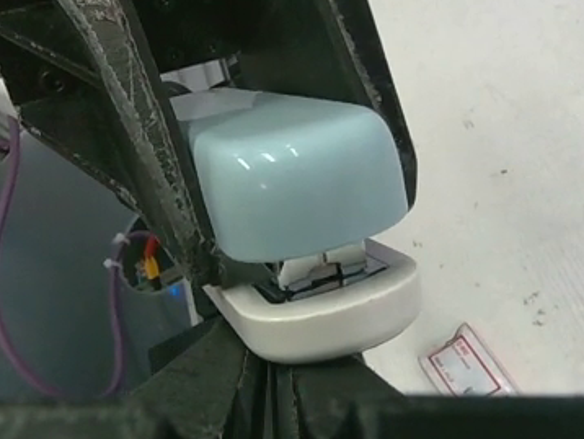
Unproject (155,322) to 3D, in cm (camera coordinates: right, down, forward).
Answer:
(-11.6, 8.7, 54.6)

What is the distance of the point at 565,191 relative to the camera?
434 millimetres

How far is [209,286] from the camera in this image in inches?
3.94

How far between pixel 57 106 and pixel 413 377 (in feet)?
1.098

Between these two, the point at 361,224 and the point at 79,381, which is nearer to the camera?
the point at 361,224

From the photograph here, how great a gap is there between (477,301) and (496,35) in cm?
22.6

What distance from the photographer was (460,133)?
492 mm

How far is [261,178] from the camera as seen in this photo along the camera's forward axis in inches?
3.34

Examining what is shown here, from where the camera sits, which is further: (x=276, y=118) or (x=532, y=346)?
(x=532, y=346)

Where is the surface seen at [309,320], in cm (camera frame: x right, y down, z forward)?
(0.2, 1.4, 9.0)

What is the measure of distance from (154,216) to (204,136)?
0.019 metres

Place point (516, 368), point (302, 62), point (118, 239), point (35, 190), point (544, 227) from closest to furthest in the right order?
point (302, 62) → point (516, 368) → point (544, 227) → point (118, 239) → point (35, 190)

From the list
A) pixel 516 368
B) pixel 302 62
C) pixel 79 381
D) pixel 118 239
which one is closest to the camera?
pixel 302 62

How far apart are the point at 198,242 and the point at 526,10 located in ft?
1.631

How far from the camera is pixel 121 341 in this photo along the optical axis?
1.807 ft

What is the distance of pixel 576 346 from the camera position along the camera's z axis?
387 mm

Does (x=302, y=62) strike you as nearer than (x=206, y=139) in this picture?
No

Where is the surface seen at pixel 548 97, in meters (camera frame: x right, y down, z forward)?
(0.188, -0.090, 0.471)

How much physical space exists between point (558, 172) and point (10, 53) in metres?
0.389

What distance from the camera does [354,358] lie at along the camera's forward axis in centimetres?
9.7

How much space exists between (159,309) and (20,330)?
16.5cm

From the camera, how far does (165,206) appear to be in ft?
0.318

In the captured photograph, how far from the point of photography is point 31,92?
14.4 centimetres
